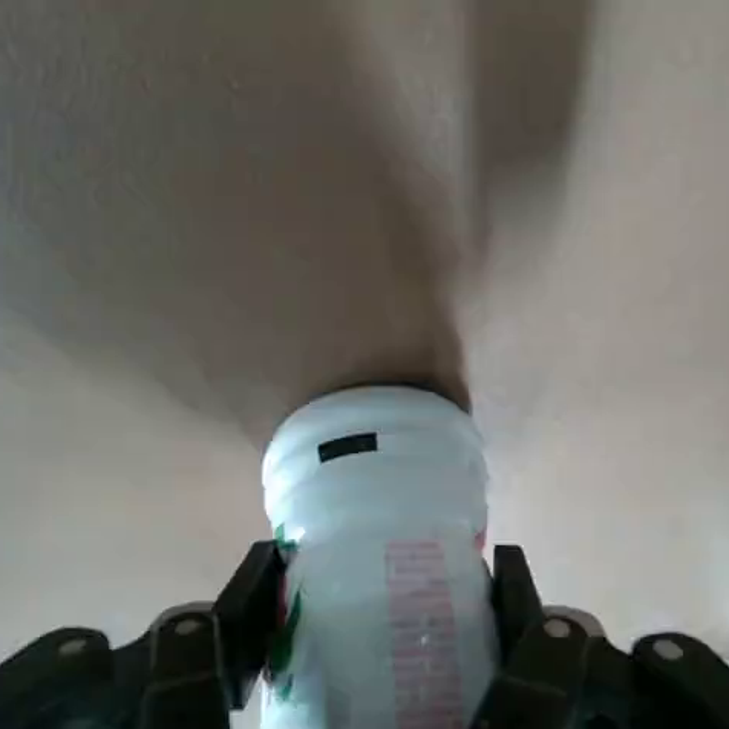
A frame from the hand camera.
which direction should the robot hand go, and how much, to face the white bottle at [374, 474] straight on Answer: Left by 3 mm, up by 30 mm
